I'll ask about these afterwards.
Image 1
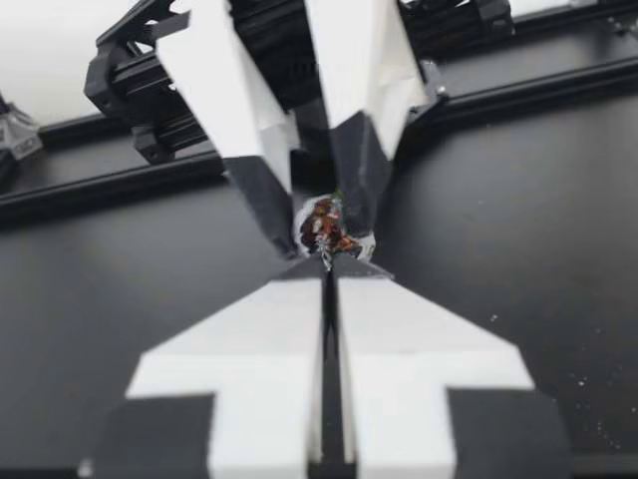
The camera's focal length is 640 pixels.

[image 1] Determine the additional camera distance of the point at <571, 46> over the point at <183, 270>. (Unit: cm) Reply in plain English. by 16 centimetres
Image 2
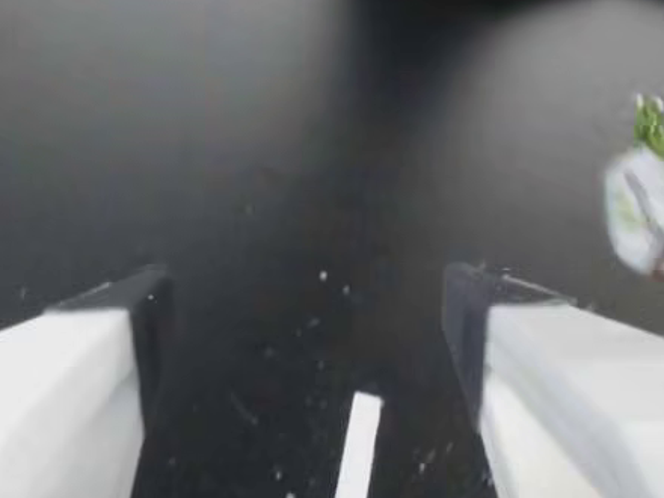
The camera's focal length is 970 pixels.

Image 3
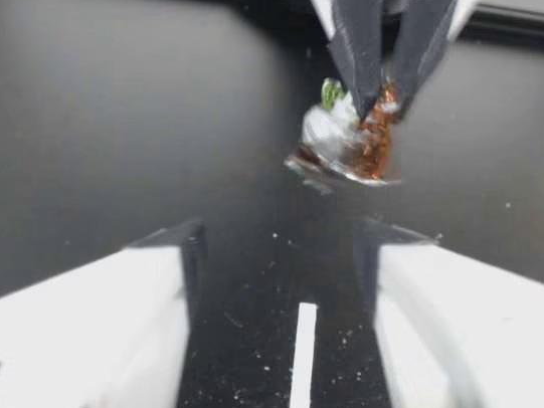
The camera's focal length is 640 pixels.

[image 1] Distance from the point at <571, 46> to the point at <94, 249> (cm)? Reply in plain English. Around 54 centimetres.
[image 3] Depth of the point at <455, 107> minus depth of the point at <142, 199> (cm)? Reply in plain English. Depth difference is 10 centimetres.
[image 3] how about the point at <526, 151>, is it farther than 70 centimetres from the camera No
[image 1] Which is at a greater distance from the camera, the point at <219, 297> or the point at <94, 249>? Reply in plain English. The point at <94, 249>, it's more distant.
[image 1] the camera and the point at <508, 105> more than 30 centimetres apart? Yes
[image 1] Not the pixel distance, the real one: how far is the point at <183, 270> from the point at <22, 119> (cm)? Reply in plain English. Somewhere around 43 centimetres.
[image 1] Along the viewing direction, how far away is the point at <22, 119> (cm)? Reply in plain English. Around 80 centimetres.
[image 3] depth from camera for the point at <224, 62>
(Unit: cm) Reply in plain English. Roughly 50 centimetres.
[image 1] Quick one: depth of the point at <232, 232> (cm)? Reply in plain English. Estimated at 56 centimetres.
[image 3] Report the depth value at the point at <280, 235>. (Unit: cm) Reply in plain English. I'd say 38 centimetres.
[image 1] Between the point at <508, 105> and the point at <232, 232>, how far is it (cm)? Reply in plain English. The distance is about 29 centimetres.
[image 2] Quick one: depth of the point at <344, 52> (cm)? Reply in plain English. I'd say 44 centimetres.
